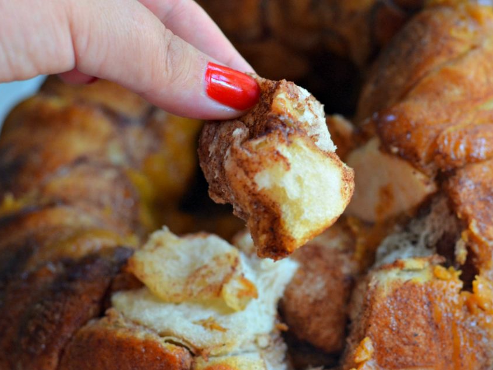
How far off is the pull-apart bread piece near <277, 168> from whoever took this picture?
Answer: 9.9 inches
Grasp planning: width of the pull-apart bread piece near <277, 168>?
Answer: 1.3 inches
